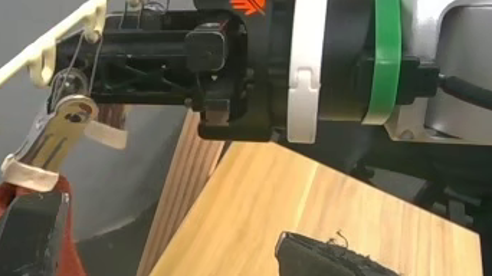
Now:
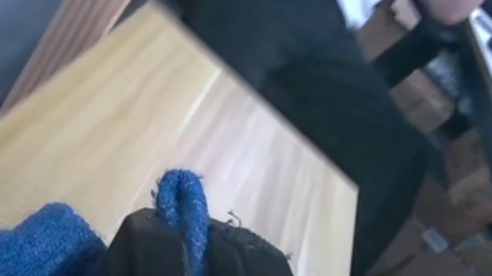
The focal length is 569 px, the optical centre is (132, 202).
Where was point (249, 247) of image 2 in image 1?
on the gripper
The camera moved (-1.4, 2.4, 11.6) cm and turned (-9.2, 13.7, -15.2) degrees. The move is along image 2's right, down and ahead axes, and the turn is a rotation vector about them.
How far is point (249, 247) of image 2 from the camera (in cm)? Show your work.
Match in image 1: it moves with the camera, so can't triangulate
Estimated depth ~ 8.6 cm
